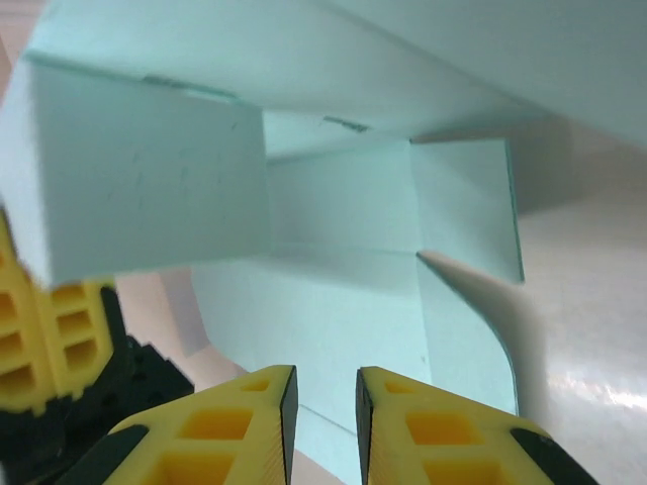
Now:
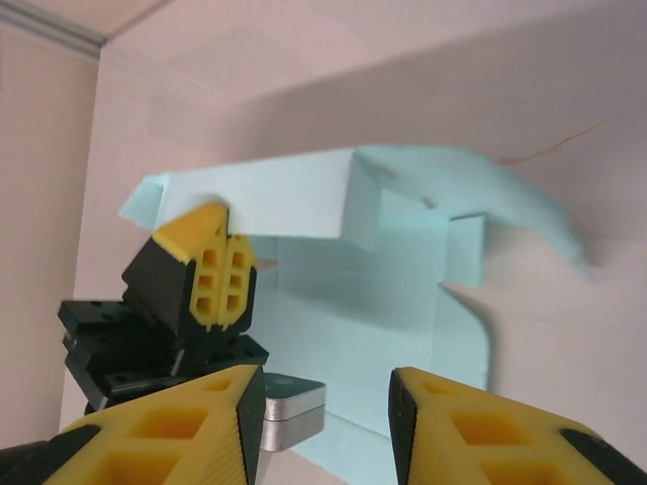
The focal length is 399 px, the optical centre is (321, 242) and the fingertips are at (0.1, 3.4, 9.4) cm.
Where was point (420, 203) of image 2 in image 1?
[336, 125]
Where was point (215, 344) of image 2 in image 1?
[77, 416]
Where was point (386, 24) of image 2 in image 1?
out of view
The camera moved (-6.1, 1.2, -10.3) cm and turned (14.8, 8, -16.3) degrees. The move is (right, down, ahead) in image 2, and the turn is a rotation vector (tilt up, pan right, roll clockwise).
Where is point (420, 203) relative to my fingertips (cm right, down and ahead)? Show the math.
In image 1: (336, 125)
Lens distortion: small
With the camera's turn undone = (336, 125) rotated by (-14.8, -8, 16.3) degrees = (298, 231)
Shift in x = 298 − 420 = -122 px
Pixels from centre = 298 − 321 = -23 px
Depth = (focal length × move right − pixels from centre × move ahead) / shift = (399 × (-6.1) − (-23) × (-10.3)) / (-122) = (-2433.9 − 236.9) / (-122) = -2670.8 / (-122) = 21.9 cm
Right of the camera = (x − centre x) × depth / focal length = (420 − 321) × 21.9 / 399 = 5.4 cm
Down from the camera = (y − centre y) × depth / focal length = (203 − 242) × 21.9 / 399 = -2.1 cm
Offset = (right, down, depth) − fingertips = (5.4, -2.1, 21.9) − (0.1, 3.4, 9.4) = (5.3, -5.5, 12.5) cm
Between the fingers? no
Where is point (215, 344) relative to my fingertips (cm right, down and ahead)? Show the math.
In image 1: (77, 416)
Lens distortion: small
With the camera's turn undone = (77, 416) rotated by (-14.8, -8, 16.3) degrees = (-123, 476)
Shift in x = -123 − 215 = -338 px
Pixels from centre = -123 − 321 = -444 px
Depth = (focal length × move right − pixels from centre × move ahead) / shift = (399 × (-6.1) − (-444) × (-10.3)) / (-338) = (-2433.9 − 4573.2) / (-338) = -7007.1 / (-338) = 20.7 cm
Right of the camera = (x − centre x) × depth / focal length = (215 − 321) × 20.7 / 399 = -5.5 cm
Down from the camera = (y − centre y) × depth / focal length = (344 − 242) × 20.7 / 399 = 5.3 cm
Offset = (right, down, depth) − fingertips = (-5.5, 5.3, 20.7) − (0.1, 3.4, 9.4) = (-5.6, 1.9, 11.3) cm
Between the fingers? no
